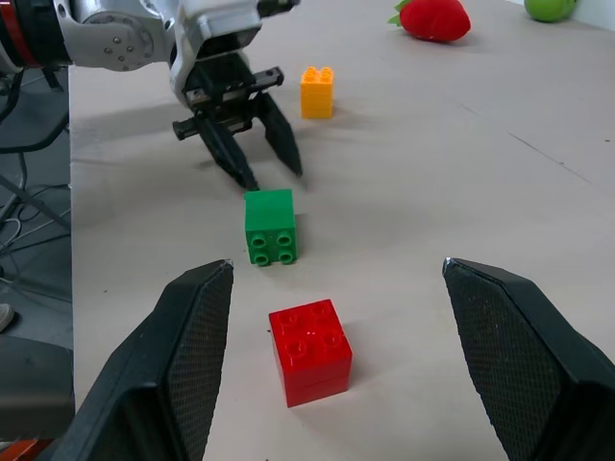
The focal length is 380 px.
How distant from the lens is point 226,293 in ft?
0.32

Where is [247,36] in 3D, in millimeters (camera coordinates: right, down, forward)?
(-35, -126, 248)

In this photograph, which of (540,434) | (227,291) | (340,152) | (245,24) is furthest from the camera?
(340,152)

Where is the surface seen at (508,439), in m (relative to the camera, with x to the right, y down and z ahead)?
(0.040, 0.040, 0.072)

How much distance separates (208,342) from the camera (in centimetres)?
7.9

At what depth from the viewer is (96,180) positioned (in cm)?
32.1

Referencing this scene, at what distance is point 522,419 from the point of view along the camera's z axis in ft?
0.22

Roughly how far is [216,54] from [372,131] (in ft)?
0.58

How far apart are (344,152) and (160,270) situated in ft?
0.63

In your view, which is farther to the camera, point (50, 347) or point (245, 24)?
point (50, 347)

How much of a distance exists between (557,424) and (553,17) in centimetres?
79.9

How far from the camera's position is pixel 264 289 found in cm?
24.1

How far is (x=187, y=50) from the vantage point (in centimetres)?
24.8

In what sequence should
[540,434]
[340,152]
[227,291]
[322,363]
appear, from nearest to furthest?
[540,434], [227,291], [322,363], [340,152]

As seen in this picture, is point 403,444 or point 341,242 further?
point 341,242

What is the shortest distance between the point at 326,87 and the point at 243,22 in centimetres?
15.0

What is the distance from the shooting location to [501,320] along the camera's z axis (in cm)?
7.5

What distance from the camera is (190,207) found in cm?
29.8

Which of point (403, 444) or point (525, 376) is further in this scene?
point (403, 444)

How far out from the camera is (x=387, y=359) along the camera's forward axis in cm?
20.6

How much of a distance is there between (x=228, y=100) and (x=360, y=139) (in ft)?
0.45

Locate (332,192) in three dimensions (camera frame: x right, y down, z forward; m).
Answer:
(0.025, -0.030, 0.309)

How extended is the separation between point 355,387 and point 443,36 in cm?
52.8
